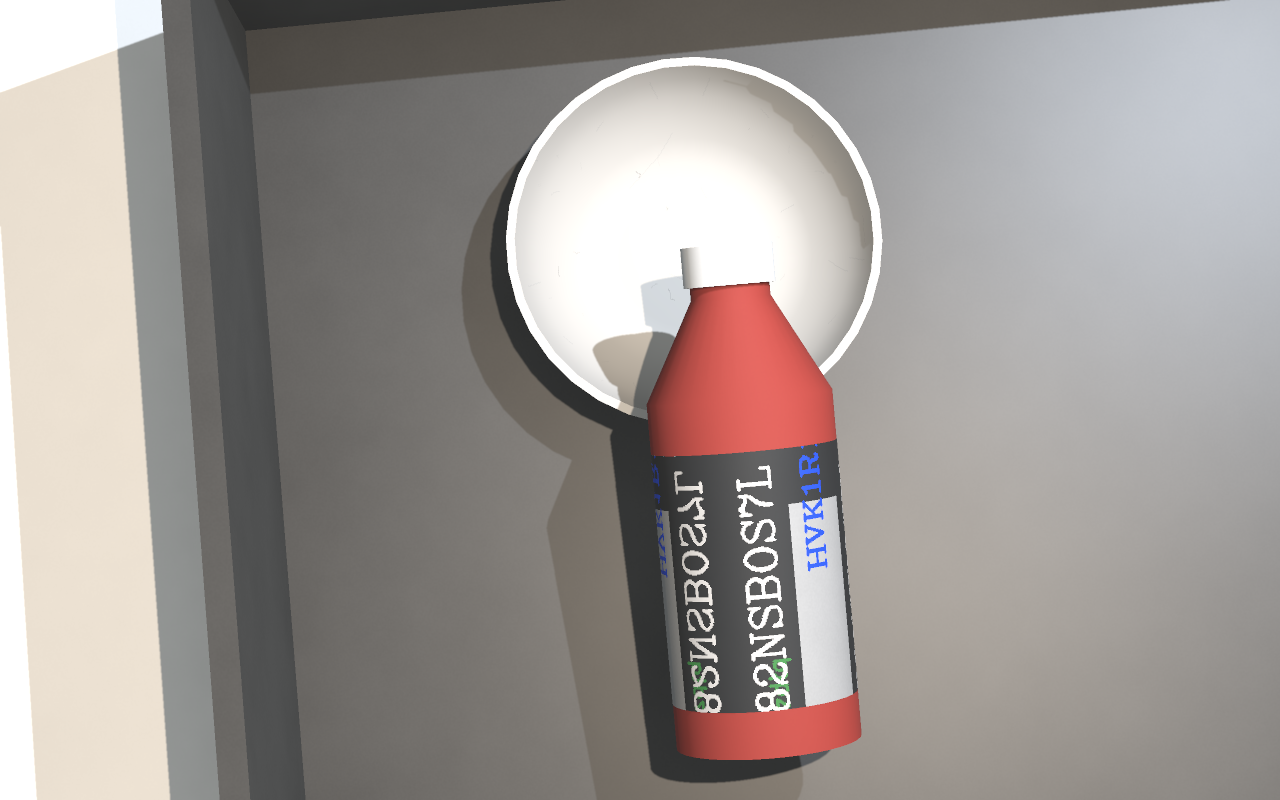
[request] Estimate the distance between the camera and the bottle located at (750, 523). Answer in cm. Return JSON.
[reply] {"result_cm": 75.6}
[request] Estimate the distance between the camera and the surface at (575, 786). Answer in cm. Return JSON.
[reply] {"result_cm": 83.2}
[request] Estimate the distance between the camera and the bowl located at (673, 191). Answer in cm. Return JSON.
[reply] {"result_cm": 85.7}
[request] Estimate the distance between the camera and the surface at (1205, 169). Answer in cm. Return JSON.
[reply] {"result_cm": 86.2}
[request] Estimate the distance between the camera and the surface at (1097, 368). Answer in cm. Return JSON.
[reply] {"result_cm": 85.2}
